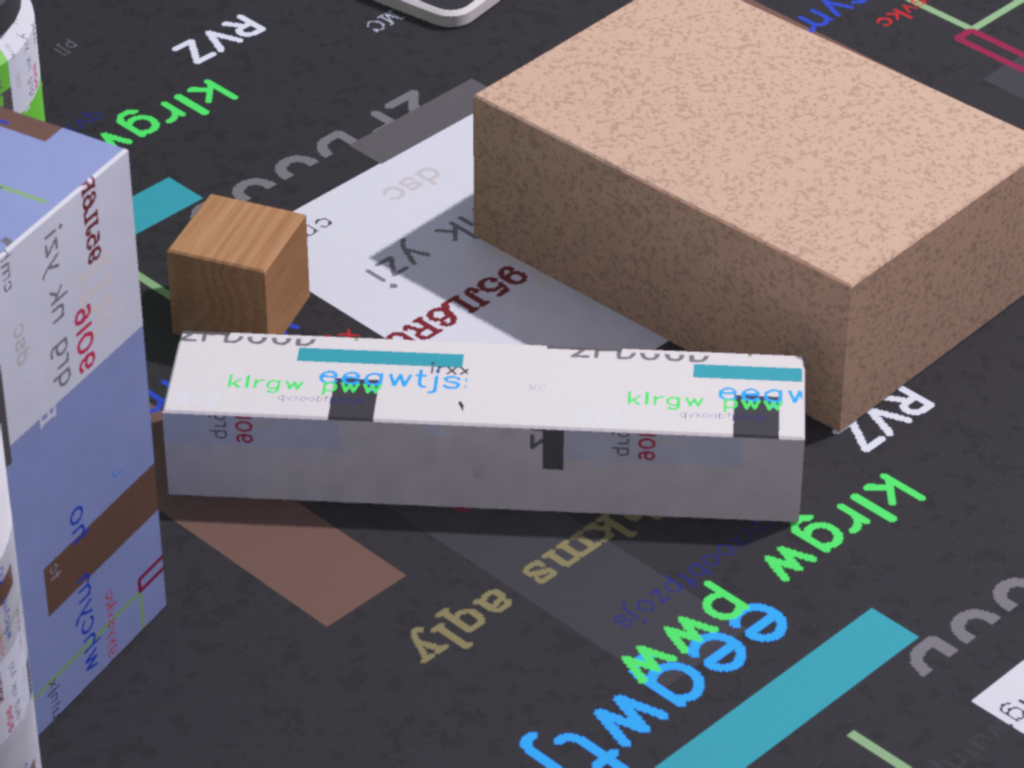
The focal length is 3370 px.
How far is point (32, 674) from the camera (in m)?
1.015
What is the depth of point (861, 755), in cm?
102.5
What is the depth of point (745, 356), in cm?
112.2
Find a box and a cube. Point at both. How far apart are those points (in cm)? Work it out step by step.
Box: pixel (486, 426), depth ≈ 109.4 cm
Cube: pixel (238, 269), depth ≈ 116.2 cm
Gap in the image plane ≈ 10.1 cm
Depth gap = 116.2 - 109.4 = 6.8 cm
Straight-line distance = sqrt(gap in the image plane^2 + depth gap^2) = sqrt(10.1^2 + 6.8^2) = 12.2 cm
